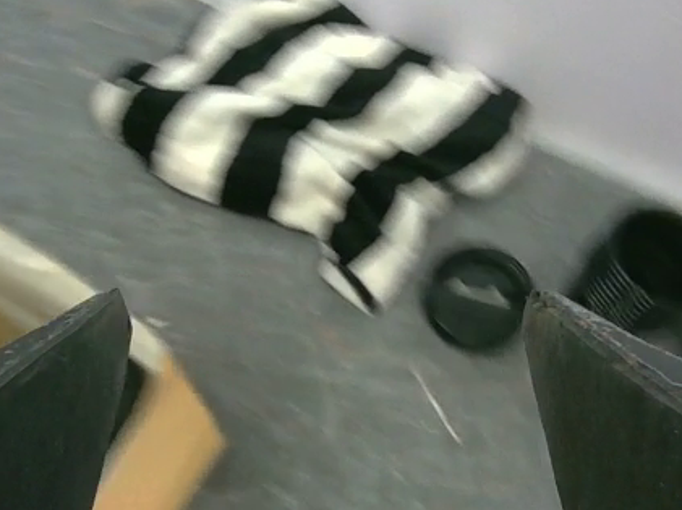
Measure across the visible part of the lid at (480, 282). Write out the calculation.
Real size ≈ 9.0 cm
Edges: (459, 346), (492, 248)
Apparent size = sqrt((492 - 459)^2 + (346 - 248)^2) = 103 px
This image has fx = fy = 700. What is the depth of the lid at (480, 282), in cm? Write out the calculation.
Depth = focal length * real size / apparent size = 700 * 9.0 / 103 = 61.2 cm
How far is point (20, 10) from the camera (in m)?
0.71
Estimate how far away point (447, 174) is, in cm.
62.5
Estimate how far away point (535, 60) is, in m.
0.69
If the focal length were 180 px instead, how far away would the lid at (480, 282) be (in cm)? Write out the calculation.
Depth = focal length * real size / apparent size = 180 * 9.0 / 103 = 15.7 cm
